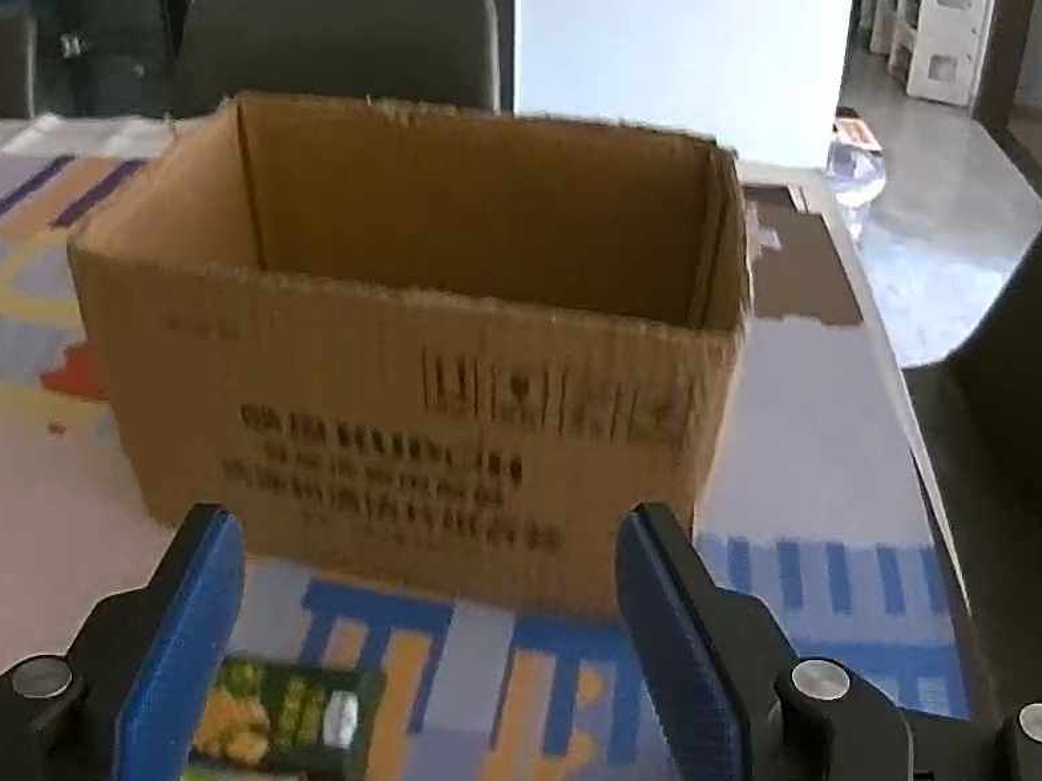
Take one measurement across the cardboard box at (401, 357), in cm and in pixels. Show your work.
Physical size ≈ 20.4 cm
Edges: (380, 578), (426, 107)
Apparent size = √((426 - 380)² + (578 - 107)²) = 473 px
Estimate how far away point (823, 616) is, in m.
0.298
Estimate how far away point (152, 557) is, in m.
0.341
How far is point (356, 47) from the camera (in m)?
0.841
